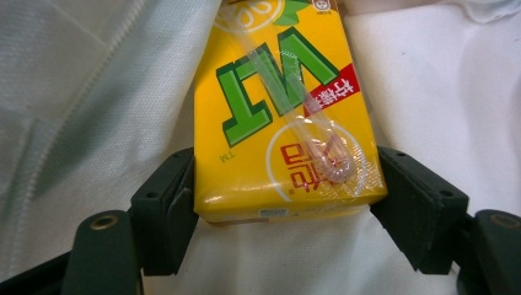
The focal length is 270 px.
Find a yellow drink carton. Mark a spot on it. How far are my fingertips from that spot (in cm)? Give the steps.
Where the fingertips would meet: at (283, 165), depth ≈ 11.4 cm
Yellow drink carton: at (263, 183), depth ≈ 7.6 cm
Forward = object depth − fingertip depth = 7.6 − 11.4 = -3.8 cm
Right of the fingertips ≈ -0.9 cm
Down from the fingertips ≈ 0.3 cm
Total distance = √(forward² + right² + down²) = √((-3.8)² + (-0.9)² + 0.3²) = 3.9 cm
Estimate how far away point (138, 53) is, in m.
0.077
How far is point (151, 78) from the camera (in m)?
0.086
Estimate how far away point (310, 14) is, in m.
0.098
